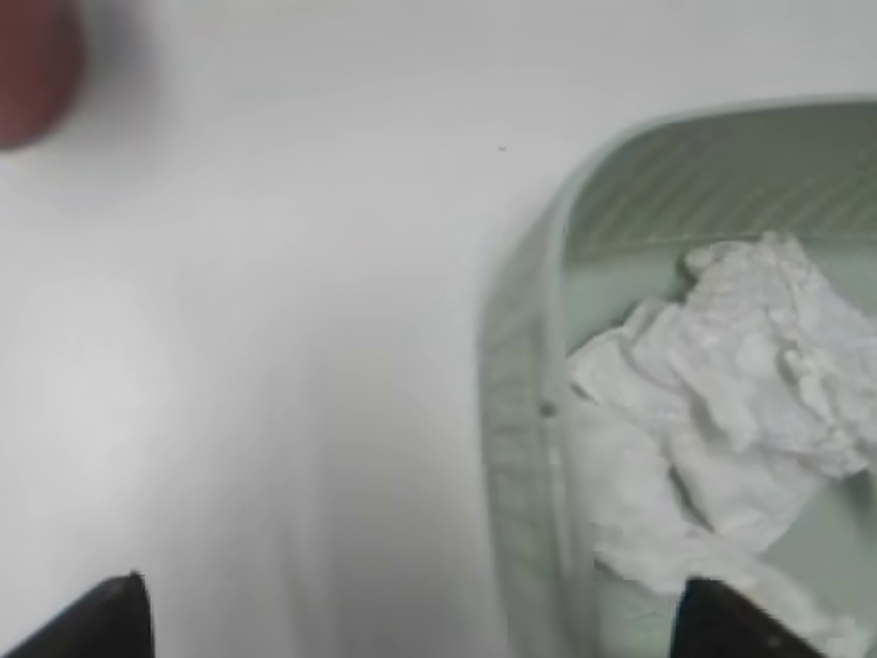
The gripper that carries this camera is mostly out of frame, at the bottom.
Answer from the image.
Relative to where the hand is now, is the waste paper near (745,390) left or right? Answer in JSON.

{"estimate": "right"}

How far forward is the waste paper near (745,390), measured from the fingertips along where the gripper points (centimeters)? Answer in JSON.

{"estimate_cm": 14.6}

